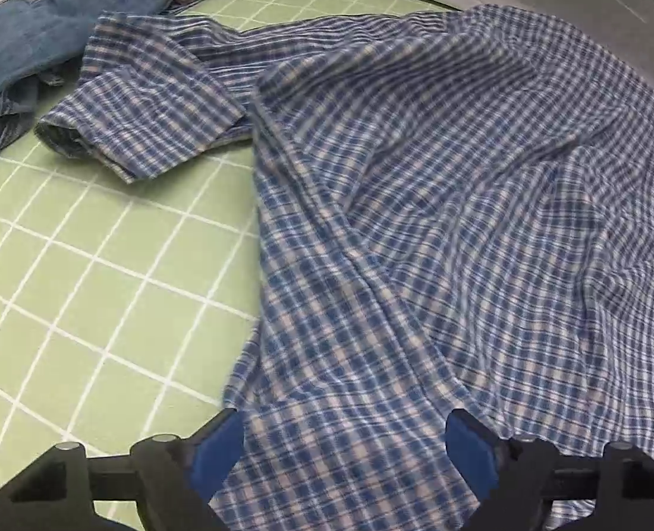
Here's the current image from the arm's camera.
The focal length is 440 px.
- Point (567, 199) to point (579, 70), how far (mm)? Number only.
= 166
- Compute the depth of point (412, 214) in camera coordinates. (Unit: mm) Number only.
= 256
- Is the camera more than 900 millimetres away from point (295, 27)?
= No.
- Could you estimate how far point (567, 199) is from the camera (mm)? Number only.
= 271
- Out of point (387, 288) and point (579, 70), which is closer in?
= point (387, 288)
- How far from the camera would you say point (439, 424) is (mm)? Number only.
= 185
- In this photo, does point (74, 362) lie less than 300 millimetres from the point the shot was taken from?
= Yes.
